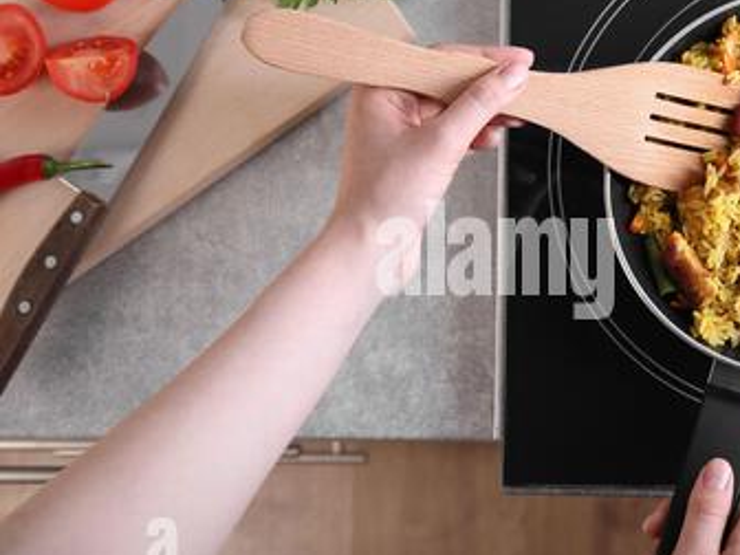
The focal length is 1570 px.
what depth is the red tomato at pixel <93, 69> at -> ~1.015 meters
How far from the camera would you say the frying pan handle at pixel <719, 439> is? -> ~0.902 meters
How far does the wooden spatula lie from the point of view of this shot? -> ~0.922 meters
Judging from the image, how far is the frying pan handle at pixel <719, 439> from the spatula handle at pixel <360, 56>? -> ~0.300 meters
